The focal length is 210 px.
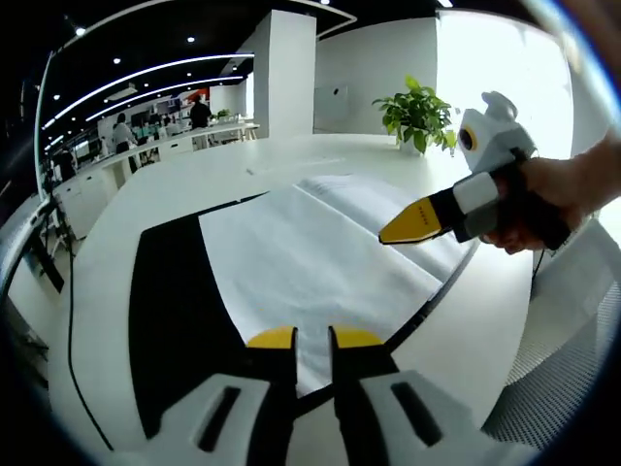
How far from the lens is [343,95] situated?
107.95 inches

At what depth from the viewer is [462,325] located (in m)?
0.14

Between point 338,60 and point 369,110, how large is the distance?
1260 millimetres

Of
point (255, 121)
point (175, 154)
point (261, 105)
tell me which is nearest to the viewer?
point (175, 154)

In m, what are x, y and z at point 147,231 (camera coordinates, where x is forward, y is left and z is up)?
(0.257, 0.273, 0.003)

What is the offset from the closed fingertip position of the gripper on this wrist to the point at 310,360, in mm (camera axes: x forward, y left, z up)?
(10, 5, -32)

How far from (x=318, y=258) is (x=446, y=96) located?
107.21 inches

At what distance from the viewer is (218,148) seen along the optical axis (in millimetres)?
829

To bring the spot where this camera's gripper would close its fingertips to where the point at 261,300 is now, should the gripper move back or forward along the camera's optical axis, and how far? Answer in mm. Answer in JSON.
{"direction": "forward", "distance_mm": 54}

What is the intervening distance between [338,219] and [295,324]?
160 mm

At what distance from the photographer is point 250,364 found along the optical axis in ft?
0.24

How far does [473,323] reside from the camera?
14.1 cm

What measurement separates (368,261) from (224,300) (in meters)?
0.15

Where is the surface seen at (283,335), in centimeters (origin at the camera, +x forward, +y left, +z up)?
(9.7, 1.5, -5.4)

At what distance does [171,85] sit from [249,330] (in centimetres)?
732.0

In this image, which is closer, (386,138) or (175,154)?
(386,138)

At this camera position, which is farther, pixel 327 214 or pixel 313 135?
pixel 313 135

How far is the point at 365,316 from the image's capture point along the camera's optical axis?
0.16 m

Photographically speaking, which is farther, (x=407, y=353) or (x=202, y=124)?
(x=202, y=124)

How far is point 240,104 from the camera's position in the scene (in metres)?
5.40

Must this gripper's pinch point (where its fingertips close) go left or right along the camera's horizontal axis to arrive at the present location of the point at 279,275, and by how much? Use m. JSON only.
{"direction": "left", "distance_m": 0.036}

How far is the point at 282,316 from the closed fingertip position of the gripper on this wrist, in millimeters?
51

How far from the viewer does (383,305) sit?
0.537 ft

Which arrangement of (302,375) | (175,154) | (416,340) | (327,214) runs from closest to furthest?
(302,375)
(416,340)
(327,214)
(175,154)

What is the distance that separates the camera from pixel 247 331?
0.14 metres

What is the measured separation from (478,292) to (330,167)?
0.45 meters

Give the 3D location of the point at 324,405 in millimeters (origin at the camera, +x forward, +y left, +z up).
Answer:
(99, -7, -113)
